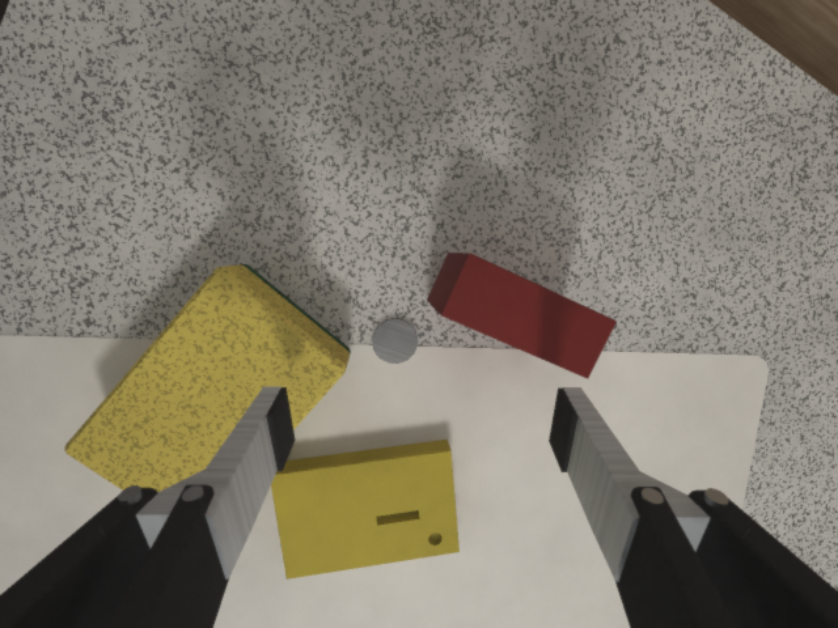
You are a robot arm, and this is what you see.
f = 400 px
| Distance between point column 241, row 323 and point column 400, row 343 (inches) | 3.0 |
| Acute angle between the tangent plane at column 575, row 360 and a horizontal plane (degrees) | 0 |
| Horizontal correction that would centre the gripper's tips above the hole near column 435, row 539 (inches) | 3.7 |
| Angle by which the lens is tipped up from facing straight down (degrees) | 11 |
